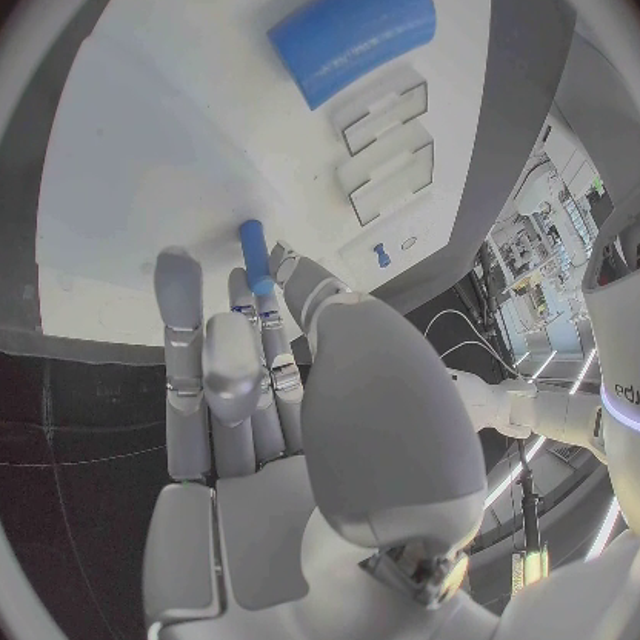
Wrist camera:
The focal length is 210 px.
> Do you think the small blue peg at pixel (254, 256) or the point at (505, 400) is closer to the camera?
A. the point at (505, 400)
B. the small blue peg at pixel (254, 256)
B.
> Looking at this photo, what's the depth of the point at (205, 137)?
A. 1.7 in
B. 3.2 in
B.
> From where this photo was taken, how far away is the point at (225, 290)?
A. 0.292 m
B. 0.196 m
B.
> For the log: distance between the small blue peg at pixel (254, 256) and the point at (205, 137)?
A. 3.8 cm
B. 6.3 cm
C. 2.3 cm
B.
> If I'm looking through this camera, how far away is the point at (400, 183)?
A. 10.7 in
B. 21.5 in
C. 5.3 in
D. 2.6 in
C.
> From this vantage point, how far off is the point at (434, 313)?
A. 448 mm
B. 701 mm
B.
